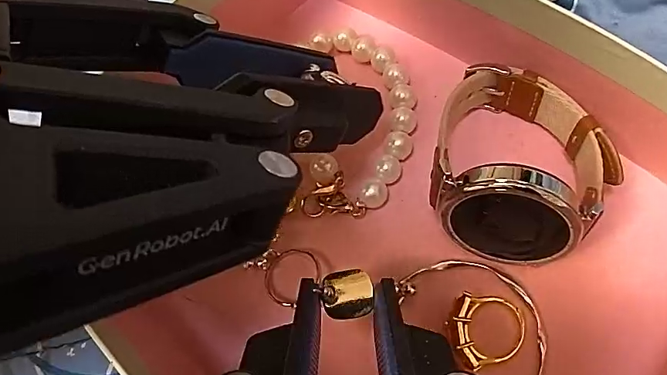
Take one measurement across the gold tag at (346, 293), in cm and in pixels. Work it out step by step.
Real size ≈ 1.3 cm
Endpoints: (343, 271), (351, 318)
Apparent size = √((351 − 343)² + (318 − 271)²) = 48 px
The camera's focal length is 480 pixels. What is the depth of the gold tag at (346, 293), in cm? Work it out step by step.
Depth = focal length × real size / apparent size = 480 × 1.3 / 48 = 13.0 cm
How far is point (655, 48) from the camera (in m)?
0.155
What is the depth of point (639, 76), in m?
0.115
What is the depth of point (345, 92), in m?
0.127
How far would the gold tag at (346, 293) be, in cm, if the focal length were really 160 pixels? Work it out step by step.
Depth = focal length × real size / apparent size = 160 × 1.3 / 48 = 4.3 cm
